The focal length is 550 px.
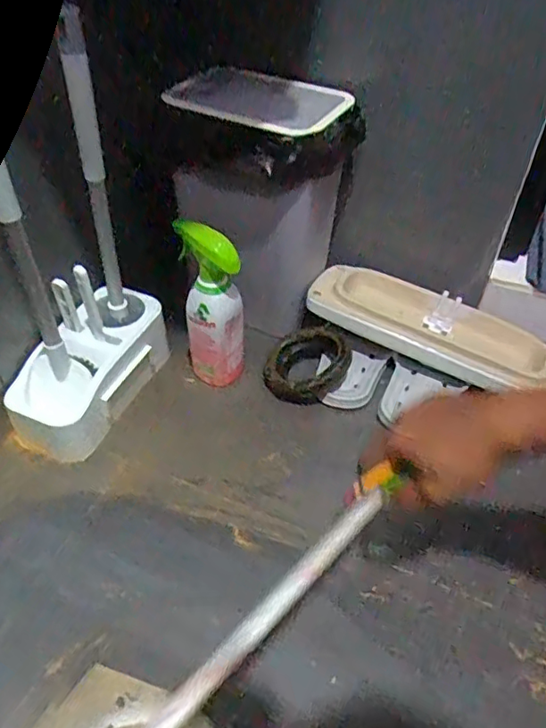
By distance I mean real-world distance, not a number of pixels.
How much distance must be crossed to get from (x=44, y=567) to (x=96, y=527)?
66 millimetres

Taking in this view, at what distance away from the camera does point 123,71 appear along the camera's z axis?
2.074ft

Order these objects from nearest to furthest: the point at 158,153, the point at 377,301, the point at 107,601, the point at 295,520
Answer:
1. the point at 107,601
2. the point at 295,520
3. the point at 158,153
4. the point at 377,301

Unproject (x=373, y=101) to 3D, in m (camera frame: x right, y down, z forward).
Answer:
(0.115, -0.300, 0.628)

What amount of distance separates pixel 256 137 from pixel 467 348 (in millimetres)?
379

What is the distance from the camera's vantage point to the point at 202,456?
68.4 centimetres

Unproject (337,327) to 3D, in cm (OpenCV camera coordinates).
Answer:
(9.1, -5.1, 77.8)

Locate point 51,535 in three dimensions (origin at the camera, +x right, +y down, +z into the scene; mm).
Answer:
(-247, 192, 615)

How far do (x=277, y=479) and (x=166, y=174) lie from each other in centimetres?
41.7

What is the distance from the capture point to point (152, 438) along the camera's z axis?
0.693 meters

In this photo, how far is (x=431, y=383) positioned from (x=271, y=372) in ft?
0.728

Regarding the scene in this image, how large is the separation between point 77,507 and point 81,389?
137mm

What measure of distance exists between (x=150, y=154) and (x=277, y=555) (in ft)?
1.701

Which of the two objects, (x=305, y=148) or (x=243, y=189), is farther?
(x=243, y=189)

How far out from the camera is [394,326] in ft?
2.424

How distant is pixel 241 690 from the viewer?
1.679ft

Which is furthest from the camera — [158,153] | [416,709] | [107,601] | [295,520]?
[158,153]

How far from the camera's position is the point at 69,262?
25.09 inches

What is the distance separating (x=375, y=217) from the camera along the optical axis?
2.768 feet

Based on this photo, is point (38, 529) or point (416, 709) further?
point (38, 529)

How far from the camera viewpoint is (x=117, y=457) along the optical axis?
2.219 feet

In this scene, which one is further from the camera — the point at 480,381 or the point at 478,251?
the point at 478,251

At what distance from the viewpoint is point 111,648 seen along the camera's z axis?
537mm
